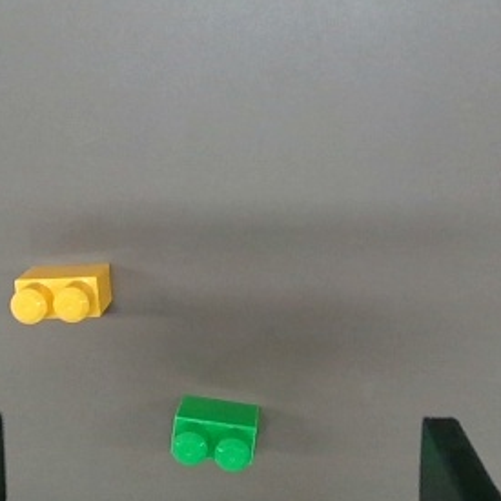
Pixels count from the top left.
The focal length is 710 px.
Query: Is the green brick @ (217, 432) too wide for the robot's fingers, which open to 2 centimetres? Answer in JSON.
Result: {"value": true}
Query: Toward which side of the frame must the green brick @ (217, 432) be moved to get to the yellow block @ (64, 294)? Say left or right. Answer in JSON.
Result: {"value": "left"}
